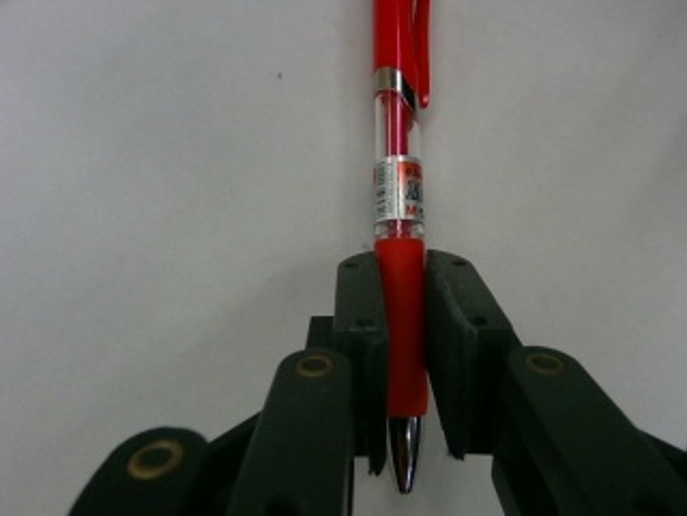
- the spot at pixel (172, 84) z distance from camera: 12.5 centimeters
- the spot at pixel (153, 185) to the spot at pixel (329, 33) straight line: 6.4 centimeters
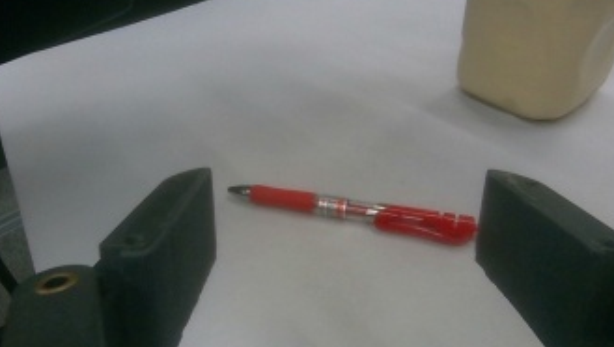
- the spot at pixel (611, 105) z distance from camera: 28.3 centimeters
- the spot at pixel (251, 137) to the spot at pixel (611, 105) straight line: 25.7 centimeters
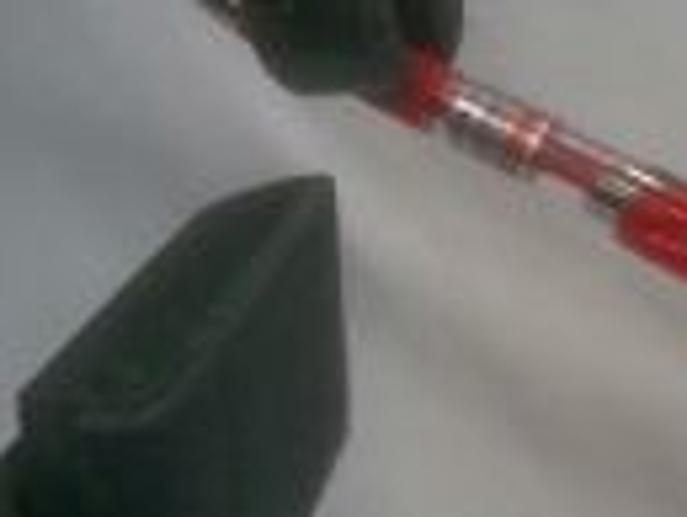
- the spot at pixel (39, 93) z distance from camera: 25.6 centimeters
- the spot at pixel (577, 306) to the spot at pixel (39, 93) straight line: 12.0 centimeters
